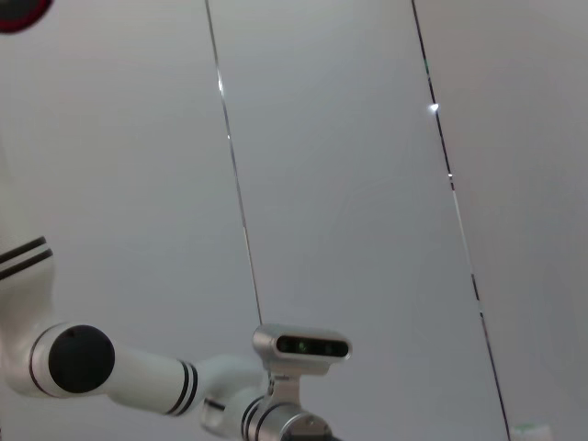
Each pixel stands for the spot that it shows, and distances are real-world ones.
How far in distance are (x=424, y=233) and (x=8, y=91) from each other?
720 mm

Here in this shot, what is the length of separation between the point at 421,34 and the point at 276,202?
1.402 feet

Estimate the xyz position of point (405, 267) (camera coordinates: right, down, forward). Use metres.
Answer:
(0.187, 0.082, 0.989)

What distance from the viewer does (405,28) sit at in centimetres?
104.1

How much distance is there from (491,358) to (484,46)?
1.771ft

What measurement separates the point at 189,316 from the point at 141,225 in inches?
6.47

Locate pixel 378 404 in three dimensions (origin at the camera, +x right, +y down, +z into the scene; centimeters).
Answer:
(13.1, 31.0, 94.7)

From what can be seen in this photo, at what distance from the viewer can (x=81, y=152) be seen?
0.876 metres

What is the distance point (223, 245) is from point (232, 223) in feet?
0.130

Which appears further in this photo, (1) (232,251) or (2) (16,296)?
(1) (232,251)

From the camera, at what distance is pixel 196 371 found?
0.580 meters

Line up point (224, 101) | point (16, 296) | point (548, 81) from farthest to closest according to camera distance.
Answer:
point (224, 101) → point (548, 81) → point (16, 296)

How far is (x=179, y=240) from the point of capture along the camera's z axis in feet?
2.948

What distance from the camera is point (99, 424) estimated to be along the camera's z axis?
84.5 cm

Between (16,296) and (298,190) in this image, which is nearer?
(16,296)

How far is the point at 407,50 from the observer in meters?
1.036

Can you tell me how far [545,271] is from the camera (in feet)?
2.794

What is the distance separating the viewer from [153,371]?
547 mm

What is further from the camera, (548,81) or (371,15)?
(371,15)

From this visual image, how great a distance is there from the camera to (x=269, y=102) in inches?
37.92

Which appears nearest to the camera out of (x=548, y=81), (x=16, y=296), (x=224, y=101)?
(x=16, y=296)

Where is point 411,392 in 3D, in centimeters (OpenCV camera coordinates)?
(19.1, 29.5, 96.3)

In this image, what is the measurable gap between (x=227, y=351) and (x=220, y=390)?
1.057 ft
